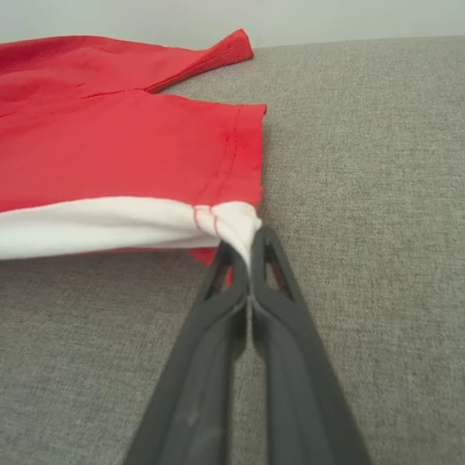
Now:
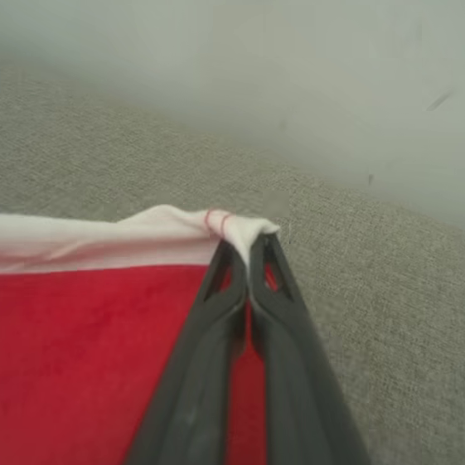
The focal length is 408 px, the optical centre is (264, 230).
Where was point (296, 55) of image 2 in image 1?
[170, 21]
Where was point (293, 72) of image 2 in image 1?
[173, 32]
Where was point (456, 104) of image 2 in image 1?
[271, 11]
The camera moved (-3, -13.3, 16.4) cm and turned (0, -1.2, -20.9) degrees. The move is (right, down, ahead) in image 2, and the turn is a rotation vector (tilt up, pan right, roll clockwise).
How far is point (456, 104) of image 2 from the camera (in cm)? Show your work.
Same point in image 1: (271, 11)
Lens distortion: small
With the camera's turn undone = (271, 11) rotated by (0, 1.2, 20.9) degrees = (357, 29)
Shift in x = 357 − 456 = -99 px
Pixels from centre = 357 − 264 = 93 px
Depth = (focal length × move right − pixels from centre × move ahead) / shift = (408 × (-3) − 93 × 16.4) / (-99) = (-1224 − 1525.2) / (-99) = -2749.2 / (-99) = 27.8 cm
